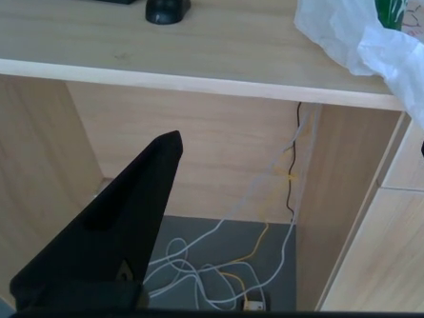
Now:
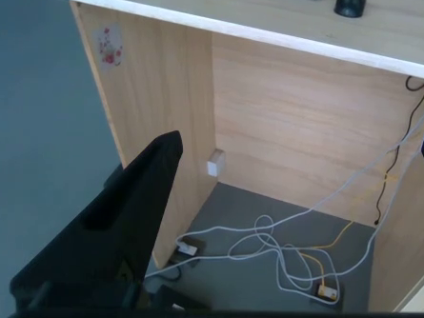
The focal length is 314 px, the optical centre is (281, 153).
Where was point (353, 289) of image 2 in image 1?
[277, 297]
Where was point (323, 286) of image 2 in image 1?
[247, 301]
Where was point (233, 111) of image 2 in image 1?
[109, 134]
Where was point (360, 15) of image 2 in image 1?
[179, 20]
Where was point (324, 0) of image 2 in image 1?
[139, 4]
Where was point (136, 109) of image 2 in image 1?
out of view
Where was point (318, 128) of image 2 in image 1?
[209, 137]
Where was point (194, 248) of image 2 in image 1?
hidden
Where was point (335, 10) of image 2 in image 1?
[146, 17]
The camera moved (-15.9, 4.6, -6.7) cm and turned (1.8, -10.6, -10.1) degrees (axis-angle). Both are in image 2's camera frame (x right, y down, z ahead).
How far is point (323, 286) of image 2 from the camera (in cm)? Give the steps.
In image 1: (247, 301)
Lens distortion: small
Corrected for the turn = (247, 301) rotated by (-1.8, 10.6, 10.1) degrees = (278, 308)
Parallax in x = 278 - 323 = -45 px
Pixels from centre = 278 - 281 = -3 px
Depth = (focal length * move right - pixels from centre * move ahead) / parallax = (314 * (-15.9) - (-3) * (-6.7)) / (-45) = (-4992.6 - 20.1) / (-45) = -5012.7 / (-45) = 111.4 cm
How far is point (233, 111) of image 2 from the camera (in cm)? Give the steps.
In image 1: (109, 134)
Lens distortion: small
Corrected for the turn = (109, 134) rotated by (-1.8, 10.6, 10.1) degrees = (183, 122)
Parallax in x = 183 - 233 = -50 px
Pixels from centre = 183 - 281 = -98 px
Depth = (focal length * move right - pixels from centre * move ahead) / parallax = (314 * (-15.9) - (-98) * (-6.7)) / (-50) = (-4992.6 - 656.6) / (-50) = -5649.2 / (-50) = 113.0 cm
